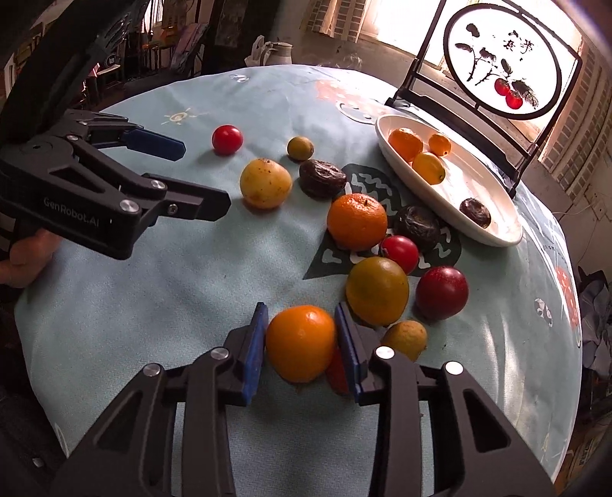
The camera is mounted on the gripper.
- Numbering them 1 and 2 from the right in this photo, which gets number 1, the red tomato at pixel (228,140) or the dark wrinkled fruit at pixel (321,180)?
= the dark wrinkled fruit
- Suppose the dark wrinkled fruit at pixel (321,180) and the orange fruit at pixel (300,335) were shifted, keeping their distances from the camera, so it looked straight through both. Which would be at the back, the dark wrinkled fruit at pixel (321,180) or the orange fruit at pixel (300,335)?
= the dark wrinkled fruit
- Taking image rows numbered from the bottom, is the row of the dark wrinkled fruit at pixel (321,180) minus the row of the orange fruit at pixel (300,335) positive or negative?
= positive
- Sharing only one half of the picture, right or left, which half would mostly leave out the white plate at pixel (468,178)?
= left
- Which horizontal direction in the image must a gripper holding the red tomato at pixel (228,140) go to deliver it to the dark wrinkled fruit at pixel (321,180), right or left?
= right
